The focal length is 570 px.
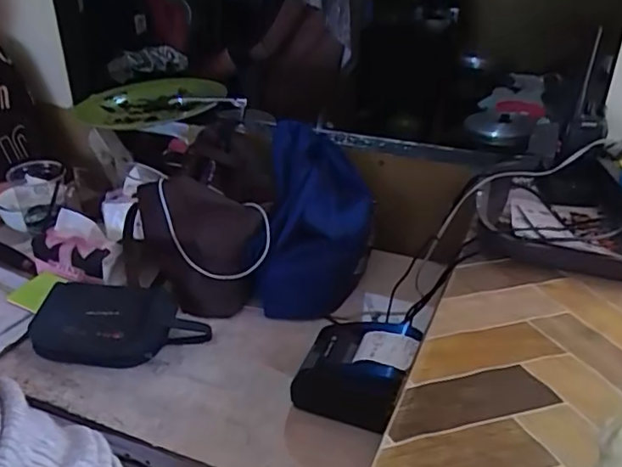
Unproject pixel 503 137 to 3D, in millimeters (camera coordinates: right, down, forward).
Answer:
(761, -380, 2251)

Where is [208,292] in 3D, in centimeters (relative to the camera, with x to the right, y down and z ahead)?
(-15.0, 8.6, 83.1)

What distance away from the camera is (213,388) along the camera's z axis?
746 mm

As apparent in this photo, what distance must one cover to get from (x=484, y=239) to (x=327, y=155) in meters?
0.297

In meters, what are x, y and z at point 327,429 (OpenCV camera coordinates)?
(0.020, 0.238, 0.694)

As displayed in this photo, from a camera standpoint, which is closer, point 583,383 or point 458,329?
point 583,383

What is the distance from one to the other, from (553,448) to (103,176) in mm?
914

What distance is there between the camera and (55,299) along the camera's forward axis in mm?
816

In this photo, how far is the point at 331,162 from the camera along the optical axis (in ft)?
2.871

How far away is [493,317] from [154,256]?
1.779 feet

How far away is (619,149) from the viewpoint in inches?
32.73

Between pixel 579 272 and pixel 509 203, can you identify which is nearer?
pixel 579 272

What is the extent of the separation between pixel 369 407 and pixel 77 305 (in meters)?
0.444

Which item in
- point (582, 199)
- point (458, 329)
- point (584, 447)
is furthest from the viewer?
point (582, 199)

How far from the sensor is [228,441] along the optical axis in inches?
26.80

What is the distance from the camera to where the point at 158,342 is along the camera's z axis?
2.530 ft

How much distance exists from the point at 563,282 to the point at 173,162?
79.8 centimetres

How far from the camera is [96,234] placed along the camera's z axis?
0.896 metres

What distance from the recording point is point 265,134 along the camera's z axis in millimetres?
1022

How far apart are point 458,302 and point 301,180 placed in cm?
33.0

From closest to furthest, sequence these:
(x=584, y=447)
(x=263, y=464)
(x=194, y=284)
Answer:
(x=584, y=447) → (x=263, y=464) → (x=194, y=284)

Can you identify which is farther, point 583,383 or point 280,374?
point 280,374

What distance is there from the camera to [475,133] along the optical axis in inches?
90.23
